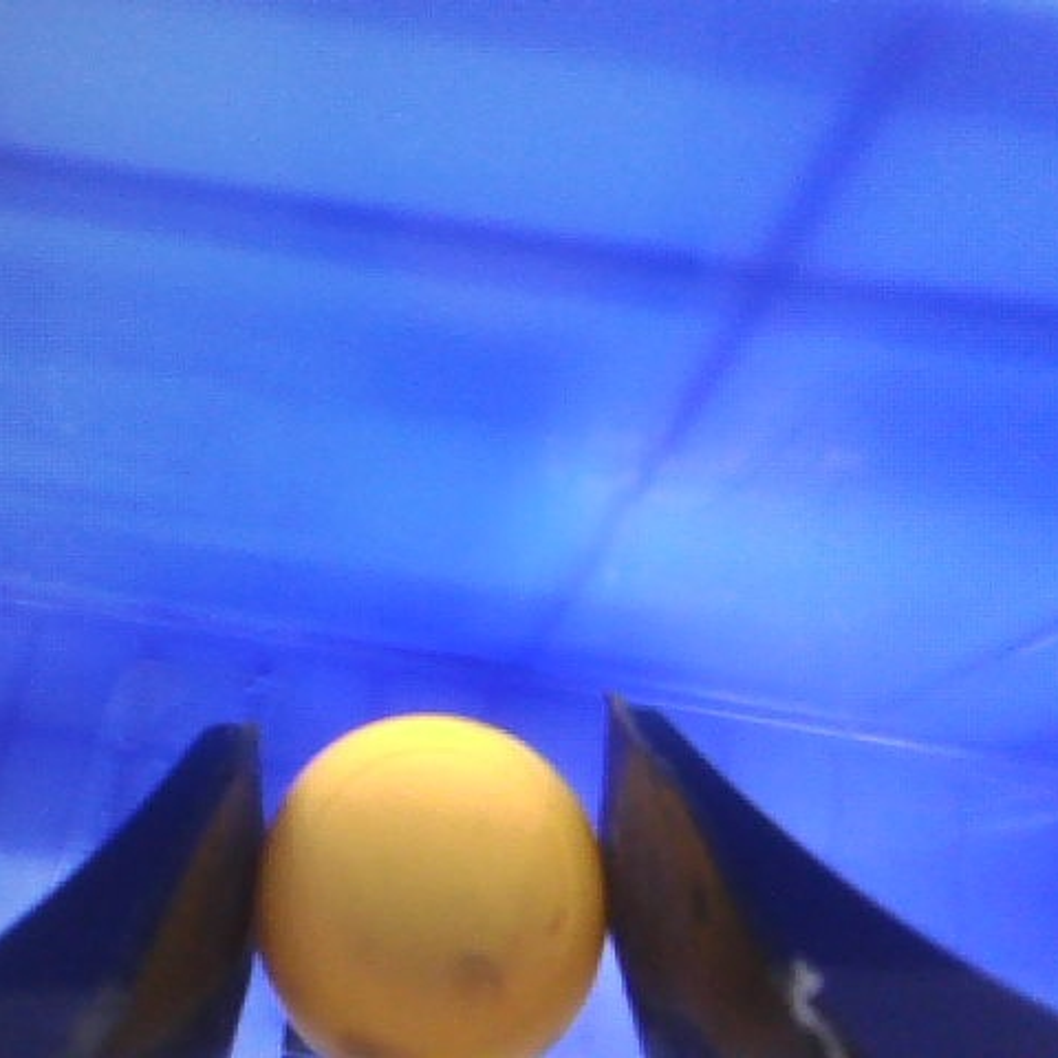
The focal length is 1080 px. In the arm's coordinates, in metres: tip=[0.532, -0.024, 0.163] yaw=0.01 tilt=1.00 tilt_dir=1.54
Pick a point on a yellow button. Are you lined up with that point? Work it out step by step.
Yellow button: at (435, 884)
Spot straight below the gripper: (433, 799)
Offset right in the picture ≈ -0.001 m
Offset up in the picture ≈ -0.012 m
Picture right, in the arm's axes = (cos(yaw), sin(yaw)) = (cos(0.01), sin(0.01)) = (1.000, 0.010)
Picture up, in the arm's axes = (-sin(yaw), cos(yaw)) = (-0.010, 1.000)
Move = offset right * picture right + offset up * picture up = -0.001 * (1.000, 0.010) + (-0.012) * (-0.010, 1.000) = (-0.001, -0.012) m
Goal = tip + move = (0.532, -0.024) + (-0.001, -0.012) = (0.531, -0.036) m
Distance to move = sqrt((-0.001)^2 + (-0.012)^2) = 0.012 m
Lined up (within 0.02 m)? 0.012 < 0.02, so yes
